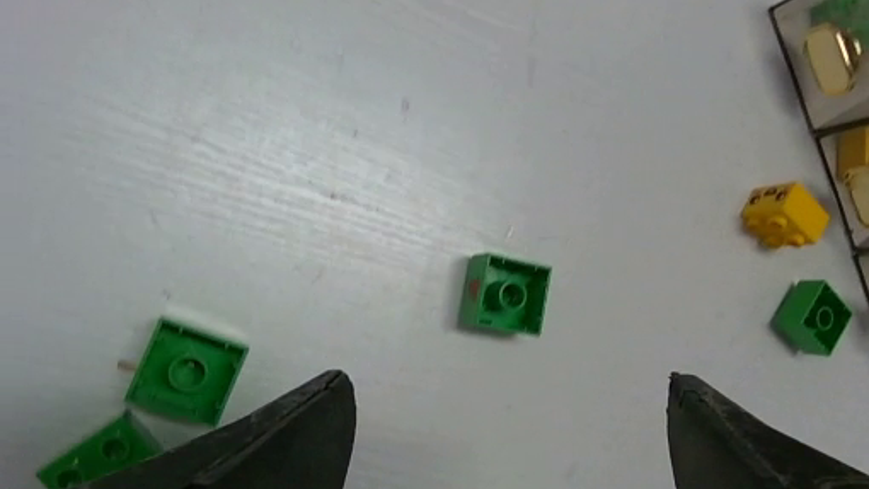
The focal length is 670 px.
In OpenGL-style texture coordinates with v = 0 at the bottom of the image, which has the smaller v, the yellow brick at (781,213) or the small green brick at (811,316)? The small green brick.
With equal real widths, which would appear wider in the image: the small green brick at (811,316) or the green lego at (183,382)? The green lego.
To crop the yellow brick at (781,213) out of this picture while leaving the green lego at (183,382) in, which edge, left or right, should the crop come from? Right.
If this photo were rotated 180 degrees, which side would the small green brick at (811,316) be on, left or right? Left.
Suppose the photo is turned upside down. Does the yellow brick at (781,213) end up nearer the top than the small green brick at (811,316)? No.
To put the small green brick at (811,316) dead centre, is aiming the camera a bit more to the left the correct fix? No.
